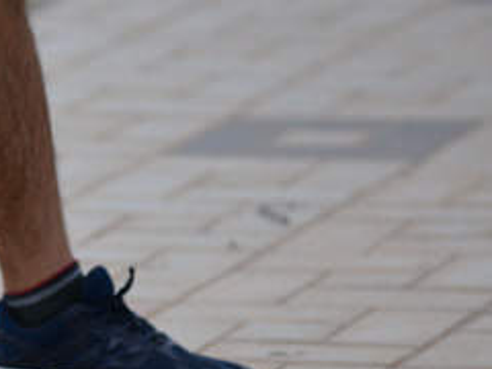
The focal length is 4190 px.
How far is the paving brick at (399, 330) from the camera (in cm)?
821.9
